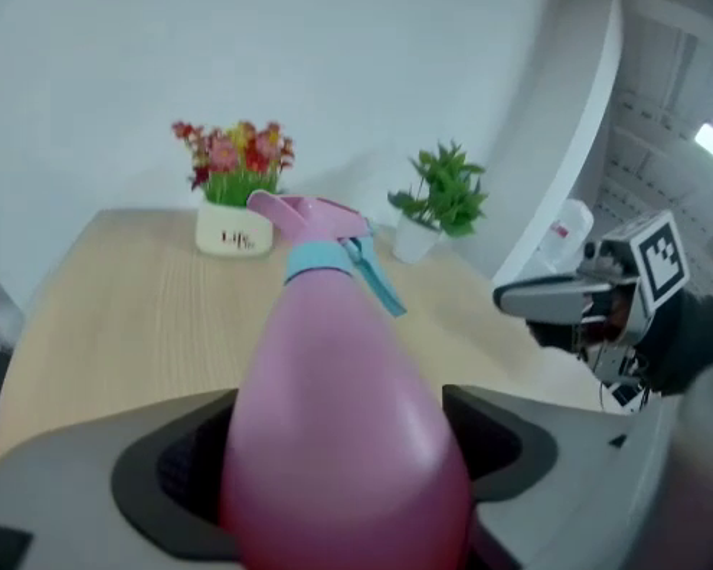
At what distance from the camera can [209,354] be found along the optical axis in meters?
0.256

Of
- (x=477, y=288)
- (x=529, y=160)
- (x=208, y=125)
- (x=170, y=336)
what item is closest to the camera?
(x=170, y=336)

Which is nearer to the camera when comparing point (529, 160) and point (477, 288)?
point (477, 288)

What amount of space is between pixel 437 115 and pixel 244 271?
0.783 m

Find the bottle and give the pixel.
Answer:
(342,451)

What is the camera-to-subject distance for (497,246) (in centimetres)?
102.2

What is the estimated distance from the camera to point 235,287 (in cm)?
36.3

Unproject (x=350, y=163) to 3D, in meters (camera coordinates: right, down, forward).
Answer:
(-0.017, -0.373, 0.614)

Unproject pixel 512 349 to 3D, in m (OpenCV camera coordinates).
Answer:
(0.416, 0.171, 0.498)

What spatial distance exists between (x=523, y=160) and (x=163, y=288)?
4.674ft

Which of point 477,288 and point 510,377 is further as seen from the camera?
point 477,288

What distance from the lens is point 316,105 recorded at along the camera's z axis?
459mm

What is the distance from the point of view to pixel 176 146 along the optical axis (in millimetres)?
359

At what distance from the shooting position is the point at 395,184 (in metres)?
0.727

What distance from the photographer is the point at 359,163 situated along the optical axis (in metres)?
0.625

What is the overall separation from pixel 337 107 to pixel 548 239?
1853 millimetres

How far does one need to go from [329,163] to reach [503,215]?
921 millimetres

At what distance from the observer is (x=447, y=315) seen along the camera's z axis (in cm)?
50.0
